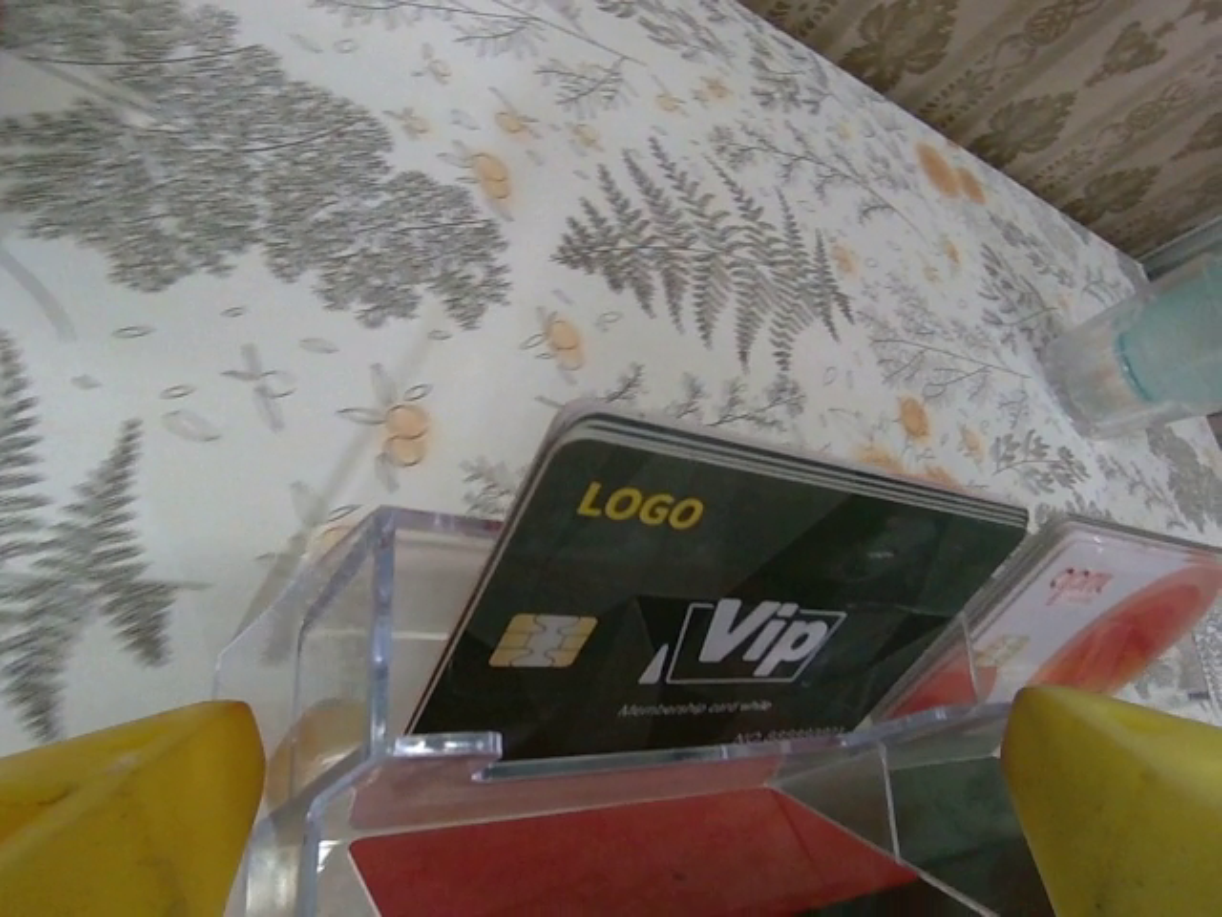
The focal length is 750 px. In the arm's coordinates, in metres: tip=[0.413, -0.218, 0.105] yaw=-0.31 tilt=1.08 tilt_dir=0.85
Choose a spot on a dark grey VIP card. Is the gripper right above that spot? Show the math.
Dark grey VIP card: pixel (673, 602)
Spot straight below the gripper: (600, 738)
Gap right in the image ≈ -0.001 m
Gap up in the image ≈ 0.013 m
Image right, in the arm's axes = (cos(yaw), sin(yaw)) = (cos(-0.31), sin(-0.31)) = (0.952, -0.305)
Image up, in the arm's axes = (-sin(yaw), cos(yaw)) = (0.305, 0.952)
Move = gap right × image right + gap up × image up = -0.001 × (0.952, -0.305) + 0.013 × (0.305, 0.952) = (0.003, 0.013) m
New position = tip + move = (0.413, -0.218) + (0.003, 0.013) = (0.416, -0.205) m
Length of the move = √(0.003² + 0.013²) = 0.013 m
Lined up (within 0.02 m)? 0.013 < 0.02, so yes
